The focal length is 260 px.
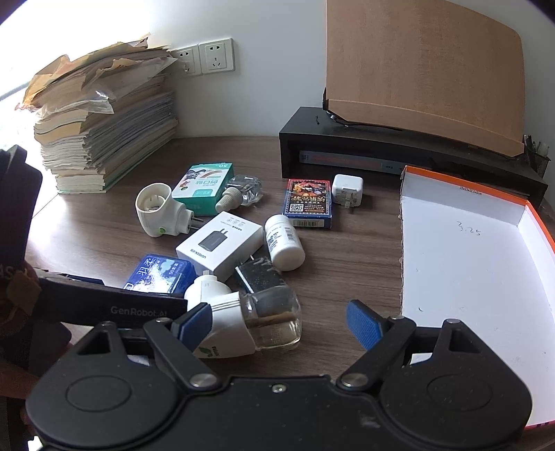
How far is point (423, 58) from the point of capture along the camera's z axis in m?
0.295

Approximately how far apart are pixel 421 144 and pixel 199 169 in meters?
0.346

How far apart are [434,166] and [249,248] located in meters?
0.351

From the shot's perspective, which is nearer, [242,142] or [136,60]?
[136,60]

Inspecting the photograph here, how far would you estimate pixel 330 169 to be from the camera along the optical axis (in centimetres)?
42.8

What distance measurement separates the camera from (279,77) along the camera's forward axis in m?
0.485

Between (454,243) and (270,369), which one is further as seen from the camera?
(454,243)

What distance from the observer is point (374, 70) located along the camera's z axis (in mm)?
331

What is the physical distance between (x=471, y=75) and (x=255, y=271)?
473 millimetres

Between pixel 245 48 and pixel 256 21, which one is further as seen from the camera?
pixel 245 48

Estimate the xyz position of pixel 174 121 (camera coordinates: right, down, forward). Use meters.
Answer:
(-0.279, -0.320, 0.591)

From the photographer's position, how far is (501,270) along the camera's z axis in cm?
22.9

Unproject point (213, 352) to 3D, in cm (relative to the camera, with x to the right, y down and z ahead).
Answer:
(-4.8, 8.0, 17.1)

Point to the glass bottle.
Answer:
(250, 323)

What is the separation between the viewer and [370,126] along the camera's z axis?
0.381 meters

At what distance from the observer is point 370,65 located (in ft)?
1.074

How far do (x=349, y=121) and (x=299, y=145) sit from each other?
0.096 m

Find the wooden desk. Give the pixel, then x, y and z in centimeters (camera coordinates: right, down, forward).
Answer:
[104, 236], at (-25.9, -1.0, 31.9)

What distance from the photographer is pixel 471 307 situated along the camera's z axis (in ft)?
0.661
